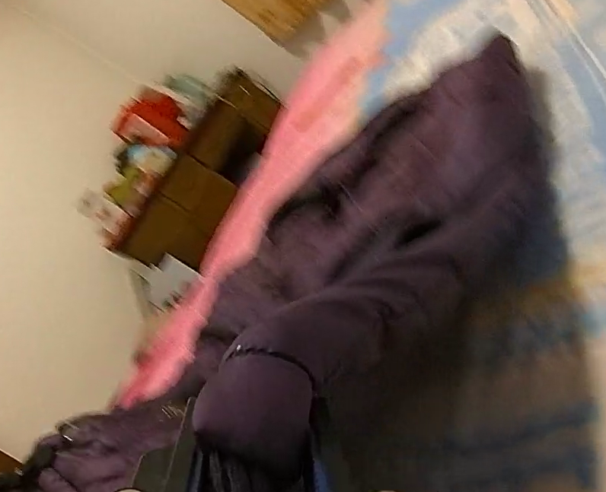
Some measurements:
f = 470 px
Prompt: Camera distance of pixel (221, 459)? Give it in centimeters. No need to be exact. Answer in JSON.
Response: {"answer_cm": 10}

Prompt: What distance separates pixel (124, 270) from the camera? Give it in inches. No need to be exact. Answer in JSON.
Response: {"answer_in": 86}

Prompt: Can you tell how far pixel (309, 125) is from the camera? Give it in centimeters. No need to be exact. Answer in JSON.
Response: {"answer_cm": 93}

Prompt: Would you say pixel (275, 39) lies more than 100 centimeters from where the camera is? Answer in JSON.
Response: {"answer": true}

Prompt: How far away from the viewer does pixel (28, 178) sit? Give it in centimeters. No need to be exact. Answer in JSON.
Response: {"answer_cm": 206}

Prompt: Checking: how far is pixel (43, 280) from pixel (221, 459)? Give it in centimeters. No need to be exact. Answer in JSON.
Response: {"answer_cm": 216}

